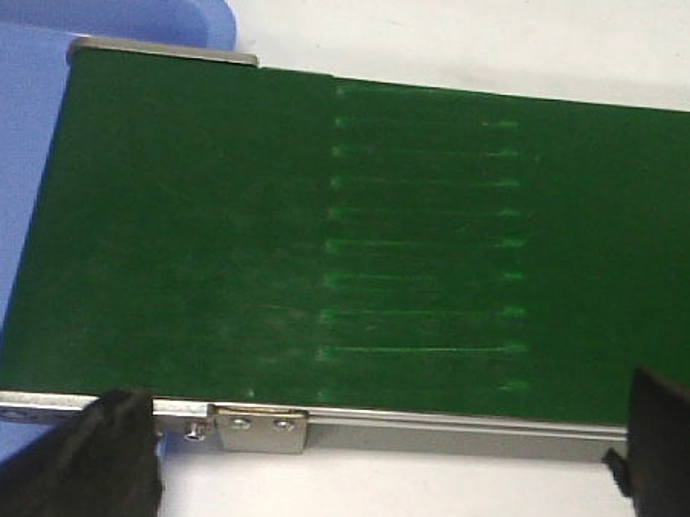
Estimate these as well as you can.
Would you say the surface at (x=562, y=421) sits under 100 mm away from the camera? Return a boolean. False
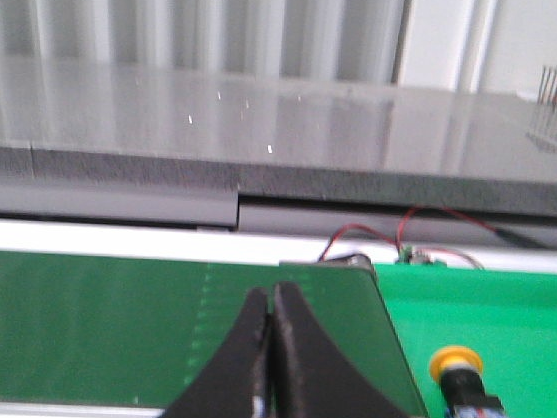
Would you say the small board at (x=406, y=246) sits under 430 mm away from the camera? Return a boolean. False
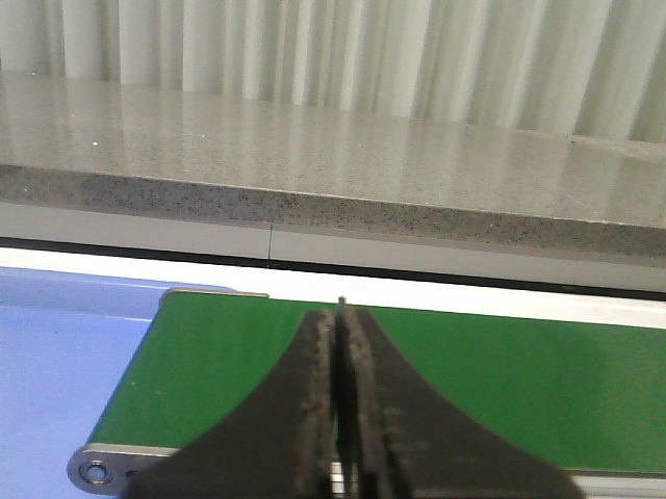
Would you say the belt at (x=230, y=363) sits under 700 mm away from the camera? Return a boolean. True
